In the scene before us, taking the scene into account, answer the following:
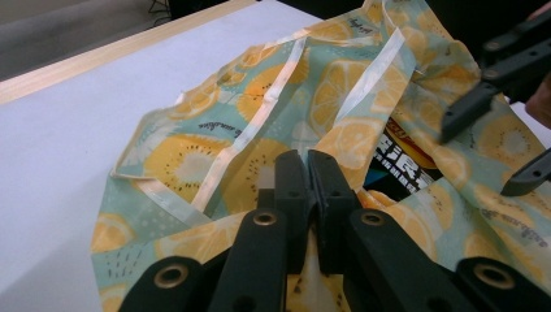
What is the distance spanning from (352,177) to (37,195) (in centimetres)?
22.9

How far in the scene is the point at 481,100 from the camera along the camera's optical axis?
0.166m

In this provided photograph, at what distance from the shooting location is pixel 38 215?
0.198 metres

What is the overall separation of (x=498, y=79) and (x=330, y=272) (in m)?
0.171

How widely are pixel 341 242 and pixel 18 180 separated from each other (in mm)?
251

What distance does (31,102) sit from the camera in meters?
0.261

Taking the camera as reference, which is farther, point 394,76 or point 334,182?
point 394,76

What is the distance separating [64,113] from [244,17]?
0.282 meters

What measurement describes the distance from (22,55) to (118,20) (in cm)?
53.8

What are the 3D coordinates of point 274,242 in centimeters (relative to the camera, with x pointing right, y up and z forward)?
(0.0, -1.9, 6.1)

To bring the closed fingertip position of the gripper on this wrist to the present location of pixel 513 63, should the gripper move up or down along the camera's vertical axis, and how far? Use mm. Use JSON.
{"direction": "up", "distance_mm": 64}

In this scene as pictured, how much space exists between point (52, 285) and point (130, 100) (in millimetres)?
173

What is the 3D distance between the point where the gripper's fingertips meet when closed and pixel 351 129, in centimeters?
3.5

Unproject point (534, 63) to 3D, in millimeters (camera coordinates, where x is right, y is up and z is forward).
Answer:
(154, 55, 167)

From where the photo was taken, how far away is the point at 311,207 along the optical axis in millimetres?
84

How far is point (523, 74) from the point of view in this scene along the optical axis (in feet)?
0.559

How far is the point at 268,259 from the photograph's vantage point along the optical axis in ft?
0.185

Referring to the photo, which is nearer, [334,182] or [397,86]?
[334,182]

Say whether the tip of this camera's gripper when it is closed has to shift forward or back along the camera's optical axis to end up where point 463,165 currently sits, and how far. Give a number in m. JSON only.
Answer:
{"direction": "forward", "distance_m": 0.054}

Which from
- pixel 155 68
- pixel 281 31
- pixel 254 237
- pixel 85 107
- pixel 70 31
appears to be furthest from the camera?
pixel 70 31

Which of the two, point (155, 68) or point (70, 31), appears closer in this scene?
point (155, 68)

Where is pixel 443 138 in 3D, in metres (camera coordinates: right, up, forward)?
(0.104, 0.011, 0.173)

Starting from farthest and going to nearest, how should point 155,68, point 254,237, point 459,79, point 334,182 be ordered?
1. point 155,68
2. point 459,79
3. point 334,182
4. point 254,237

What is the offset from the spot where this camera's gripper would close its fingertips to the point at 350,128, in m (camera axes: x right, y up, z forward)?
(0.024, 0.020, 0.015)

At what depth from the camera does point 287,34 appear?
1.355ft

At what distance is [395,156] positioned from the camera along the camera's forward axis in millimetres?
175

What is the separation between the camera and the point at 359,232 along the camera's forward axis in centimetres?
6.4
